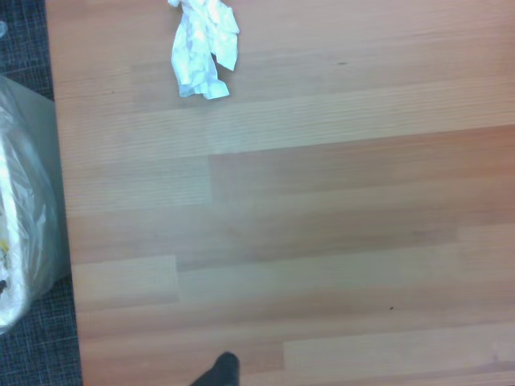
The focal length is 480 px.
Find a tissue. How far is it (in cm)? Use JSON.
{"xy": [203, 49], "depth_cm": 42.2}
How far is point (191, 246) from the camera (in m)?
0.428
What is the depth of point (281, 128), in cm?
42.9
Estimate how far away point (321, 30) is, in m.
0.431
